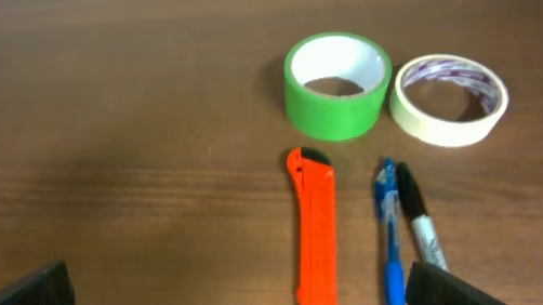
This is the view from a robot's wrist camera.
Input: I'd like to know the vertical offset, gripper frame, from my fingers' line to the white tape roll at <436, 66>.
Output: 6mm up
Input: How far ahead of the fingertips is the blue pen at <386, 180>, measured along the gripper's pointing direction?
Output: 173mm
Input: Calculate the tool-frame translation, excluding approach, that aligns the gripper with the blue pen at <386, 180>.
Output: 114mm to the right, 66mm down
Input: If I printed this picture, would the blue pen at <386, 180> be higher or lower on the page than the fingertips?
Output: higher
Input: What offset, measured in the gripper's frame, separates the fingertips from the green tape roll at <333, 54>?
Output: 86mm to the right, 15mm up, 276mm forward
